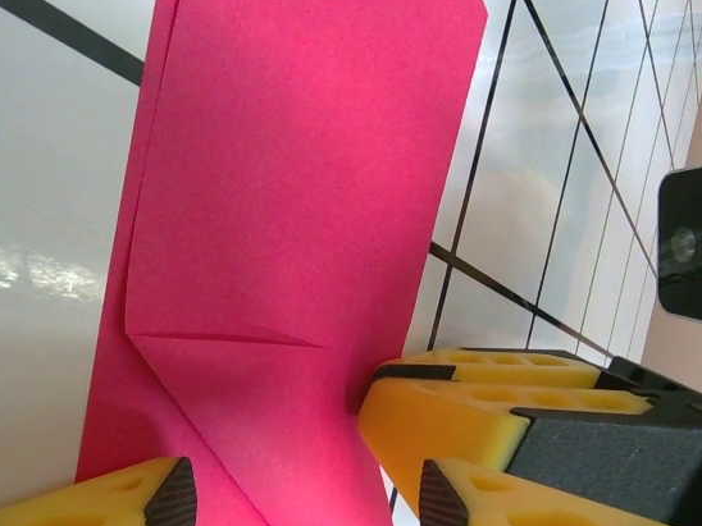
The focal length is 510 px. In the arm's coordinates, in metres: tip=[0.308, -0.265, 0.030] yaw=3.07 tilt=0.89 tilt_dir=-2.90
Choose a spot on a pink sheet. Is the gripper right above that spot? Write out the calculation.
Pink sheet: pixel (300, 108)
Spot straight below the gripper: (232, 443)
Error right in the image: about 0.020 m
Error up in the image: about 0.070 m
Image right, in the arm's axes = (cos(yaw), sin(yaw)) = (cos(3.07), sin(3.07)) = (-0.997, 0.072)
Image up, in the arm's axes = (-sin(yaw), cos(yaw)) = (-0.072, -0.997)
Move = error right * image right + error up * image up = 0.020 * (-0.997, 0.072) + 0.070 * (-0.072, -0.997) = (-0.025, -0.068) m
Goal = tip + move = (0.308, -0.265) + (-0.025, -0.068) = (0.283, -0.333) m
Distance to move = sqrt((-0.025)^2 + (-0.068)^2) = 0.072 m
Lined up (within 0.02 m)? 0.072 >= 0.02, so no
